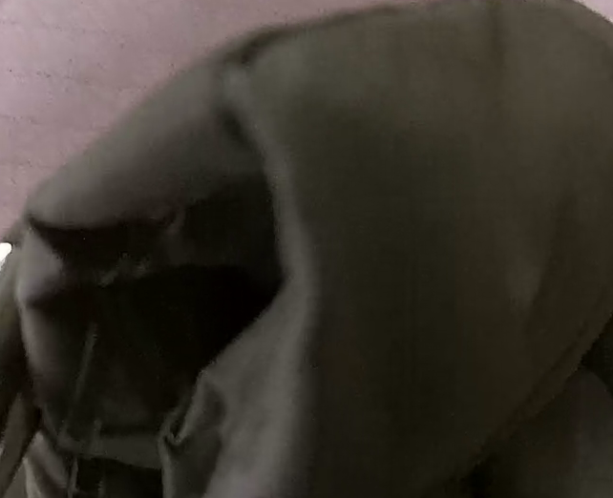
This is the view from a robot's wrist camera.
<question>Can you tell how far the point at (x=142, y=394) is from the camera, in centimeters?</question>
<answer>About 6.1 centimeters.</answer>
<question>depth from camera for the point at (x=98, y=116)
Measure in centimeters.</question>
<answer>38.2 centimeters.</answer>
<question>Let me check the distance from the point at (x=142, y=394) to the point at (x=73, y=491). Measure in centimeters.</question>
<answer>Looks like 1.5 centimeters.</answer>
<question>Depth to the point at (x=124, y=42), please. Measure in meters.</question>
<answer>0.367 meters from the camera.</answer>
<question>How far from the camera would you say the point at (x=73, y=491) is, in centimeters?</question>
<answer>Estimated at 6.0 centimeters.</answer>
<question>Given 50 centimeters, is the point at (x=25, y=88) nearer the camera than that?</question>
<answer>Yes</answer>
